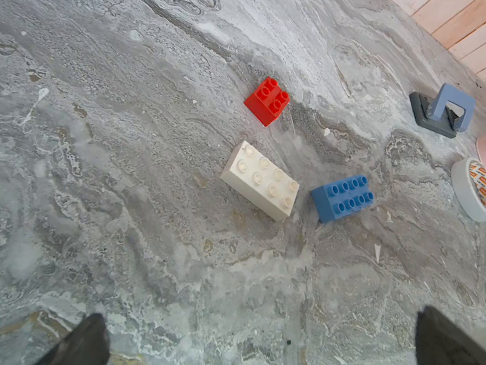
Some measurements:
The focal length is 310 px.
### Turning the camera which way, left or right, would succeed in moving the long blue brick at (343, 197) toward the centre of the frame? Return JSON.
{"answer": "right"}

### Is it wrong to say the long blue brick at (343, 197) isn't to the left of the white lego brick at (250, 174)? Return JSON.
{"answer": "no"}

